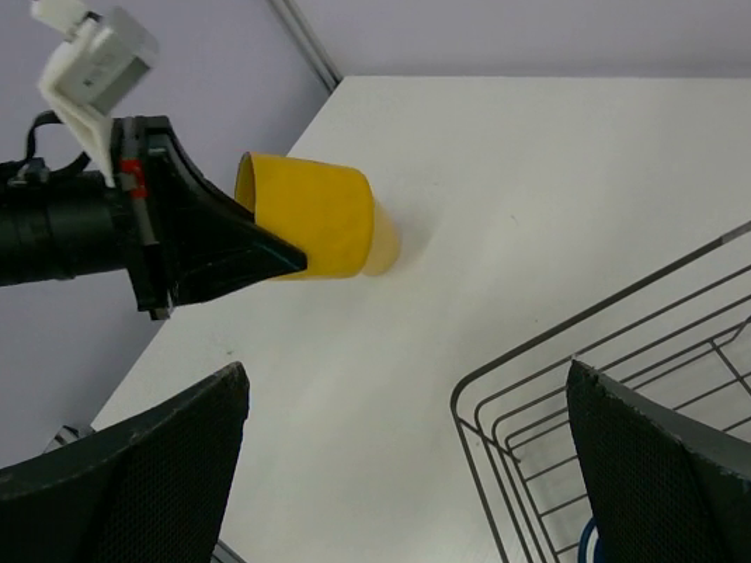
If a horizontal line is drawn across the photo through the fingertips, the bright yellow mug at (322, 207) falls above it.
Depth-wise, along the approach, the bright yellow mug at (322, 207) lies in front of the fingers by 7.8 inches.
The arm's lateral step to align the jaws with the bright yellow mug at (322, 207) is 2.2 inches left.
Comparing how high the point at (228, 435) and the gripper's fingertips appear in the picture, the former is lower.
